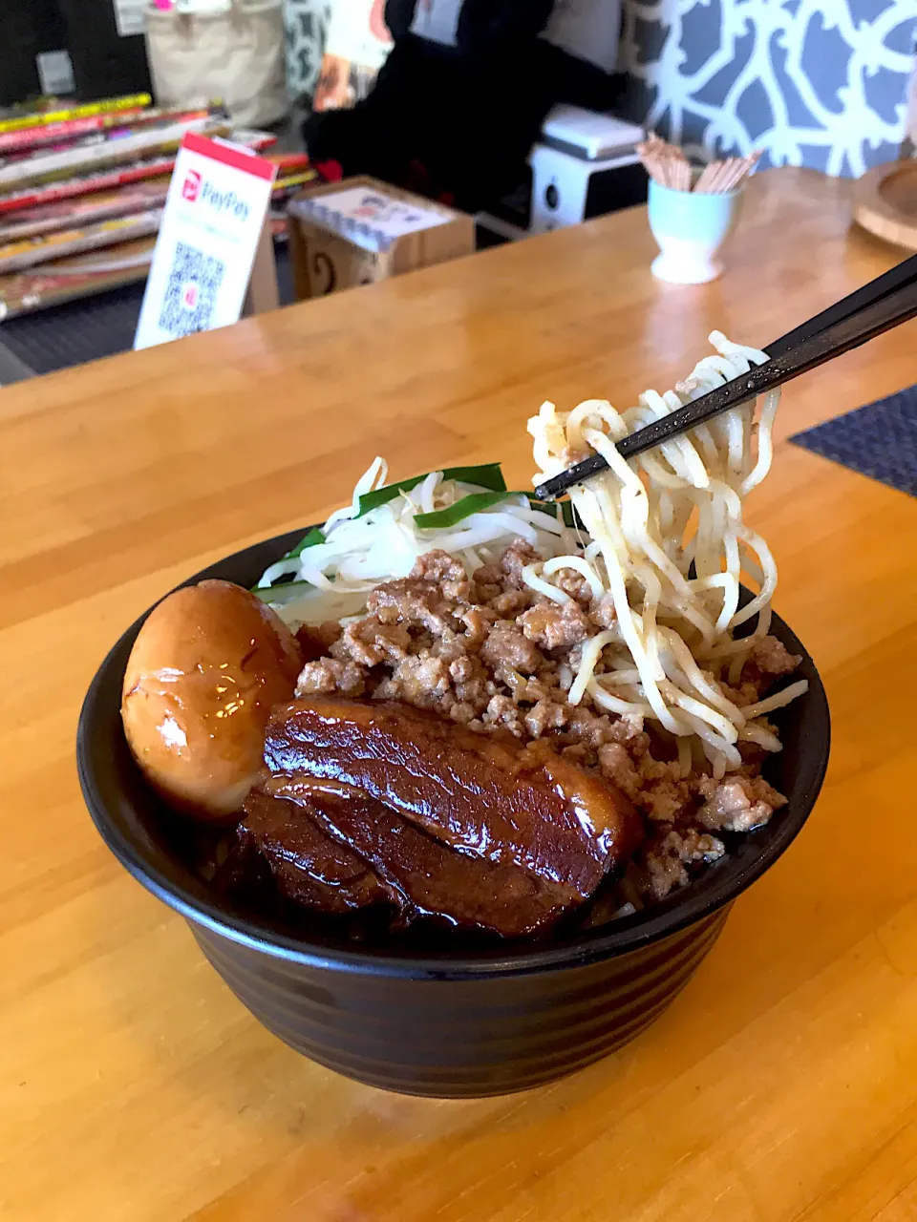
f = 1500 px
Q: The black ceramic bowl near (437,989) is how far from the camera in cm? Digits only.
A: 31.9
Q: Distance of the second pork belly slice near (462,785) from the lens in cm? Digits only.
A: 35.4
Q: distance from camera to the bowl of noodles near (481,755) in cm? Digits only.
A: 35.9
